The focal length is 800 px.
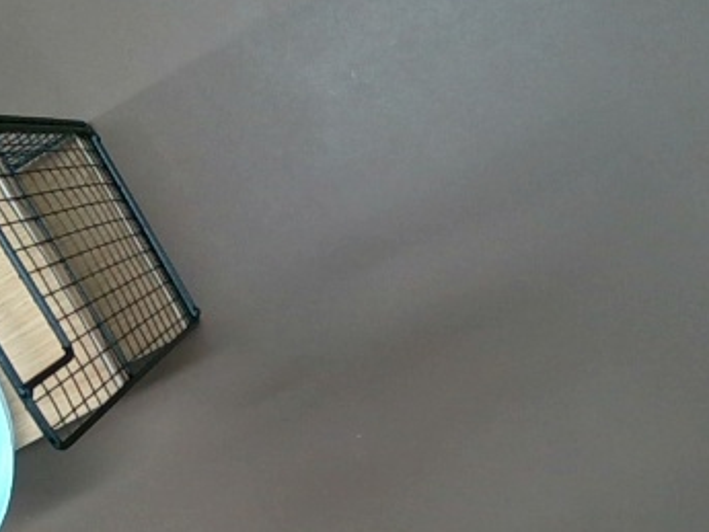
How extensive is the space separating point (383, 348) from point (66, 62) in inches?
11.25

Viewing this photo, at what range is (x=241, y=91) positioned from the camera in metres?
0.519

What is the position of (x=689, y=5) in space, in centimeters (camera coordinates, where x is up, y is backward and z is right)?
(15.0, -49.9, 19.2)

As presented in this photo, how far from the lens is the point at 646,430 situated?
21.26 inches

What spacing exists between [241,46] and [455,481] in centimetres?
32.5

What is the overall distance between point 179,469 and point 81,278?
195 mm

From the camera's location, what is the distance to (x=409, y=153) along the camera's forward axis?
52.1cm

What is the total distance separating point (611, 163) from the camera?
515 mm

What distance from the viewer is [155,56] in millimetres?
518

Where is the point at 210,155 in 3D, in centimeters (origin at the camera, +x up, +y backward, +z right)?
(7.3, -52.6, -9.6)

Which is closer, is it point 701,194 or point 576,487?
point 701,194

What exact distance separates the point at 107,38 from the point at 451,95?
0.739ft

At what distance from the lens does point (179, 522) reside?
1.869ft

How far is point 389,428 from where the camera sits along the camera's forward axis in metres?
0.550

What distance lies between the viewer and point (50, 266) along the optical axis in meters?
0.394

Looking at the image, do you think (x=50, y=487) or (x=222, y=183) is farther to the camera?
(x=50, y=487)

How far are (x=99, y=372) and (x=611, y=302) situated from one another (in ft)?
1.058

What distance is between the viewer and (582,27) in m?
0.504

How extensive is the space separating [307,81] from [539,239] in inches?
7.02

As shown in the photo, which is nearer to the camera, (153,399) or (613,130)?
(613,130)

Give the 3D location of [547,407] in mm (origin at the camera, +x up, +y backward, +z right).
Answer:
(-95, -541, 126)
